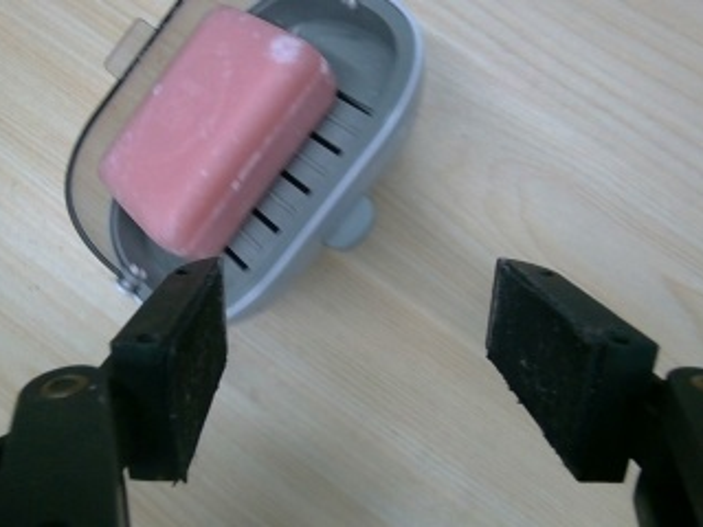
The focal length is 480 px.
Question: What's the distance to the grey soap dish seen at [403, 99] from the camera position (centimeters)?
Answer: 16.2 cm, roughly.

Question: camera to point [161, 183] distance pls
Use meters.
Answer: The camera is 0.150 m from point [161, 183].

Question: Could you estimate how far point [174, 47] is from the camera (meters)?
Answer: I'd estimate 0.204 m.

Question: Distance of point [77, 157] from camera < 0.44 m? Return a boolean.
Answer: true

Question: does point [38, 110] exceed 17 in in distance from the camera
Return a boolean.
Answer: false

